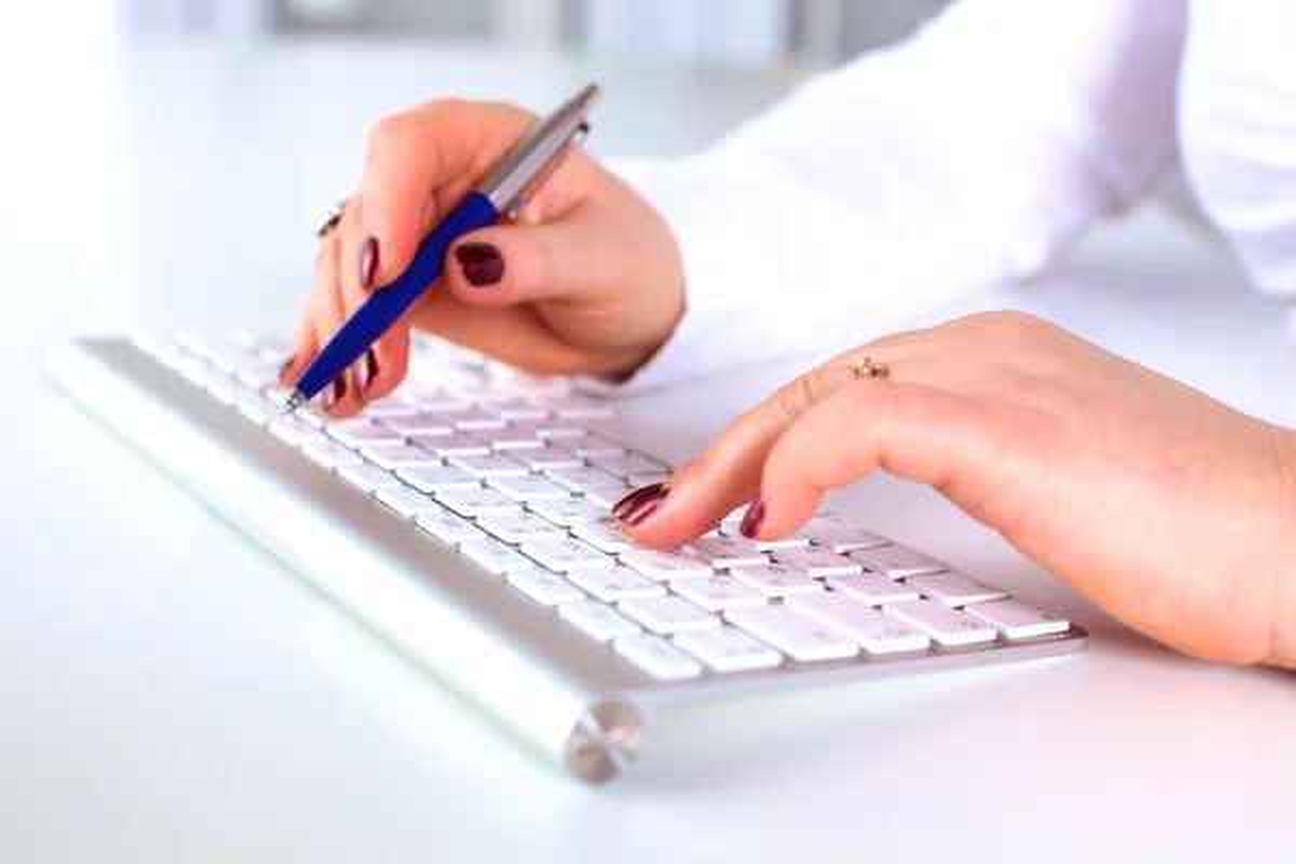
Next, the distance between the pen barrel at x=396, y=294 and the blue pen at x=448, y=232. Roughly is fine. Answer: 1 inch
Do you think the keyboard at x=536, y=543 or the blue pen at x=448, y=232 is closer to the camera? Answer: the keyboard
In the actual world, the keyboard at x=536, y=543 is how far from the point at x=735, y=655? Roughly is fine. Answer: 3 inches
How much is the distance from the pen clip at x=545, y=173 to the point at x=1018, y=147? Roughly is fine. Answer: 9 inches
